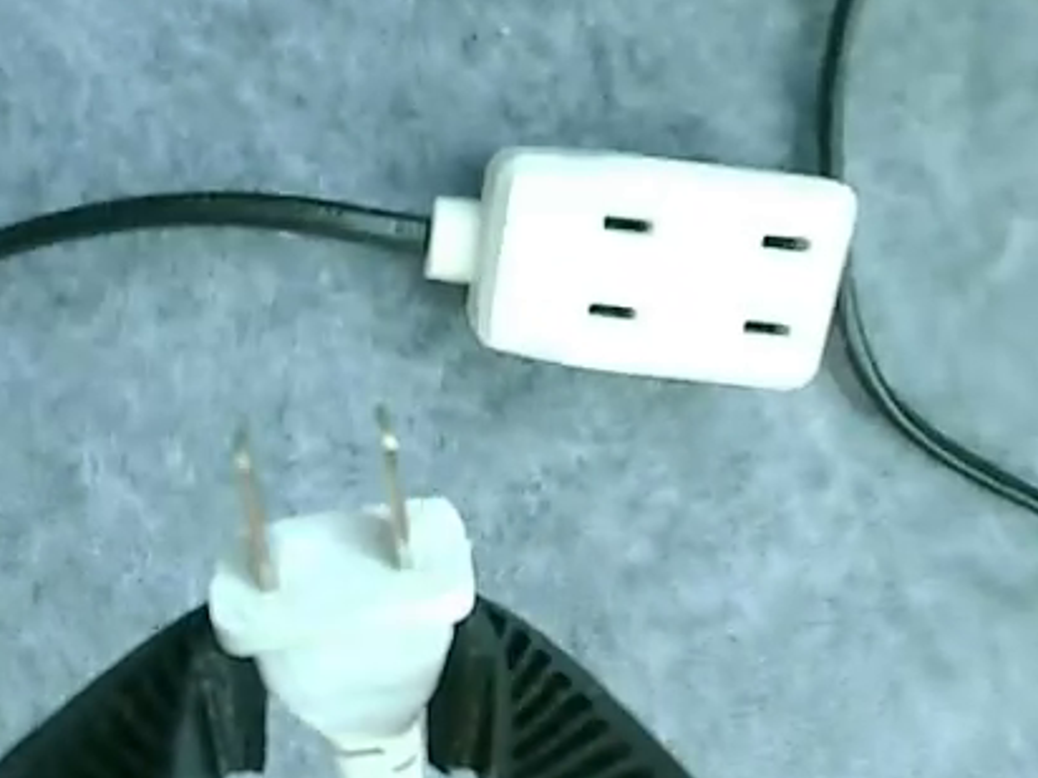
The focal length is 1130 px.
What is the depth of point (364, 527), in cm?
11.4
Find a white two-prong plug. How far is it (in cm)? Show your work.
Position in the image: (346, 603)
Edges: (211, 592), (451, 639)
Size in pixels = sqrt((451 - 211)**2 + (639 - 592)**2) = 245 px
Physical size ~ 2.4 cm
Depth = focal length * physical size / size in pixels = 1130 * 2.4 / 245 = 11.1 cm
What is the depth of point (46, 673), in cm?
21.0
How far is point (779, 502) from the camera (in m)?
0.194
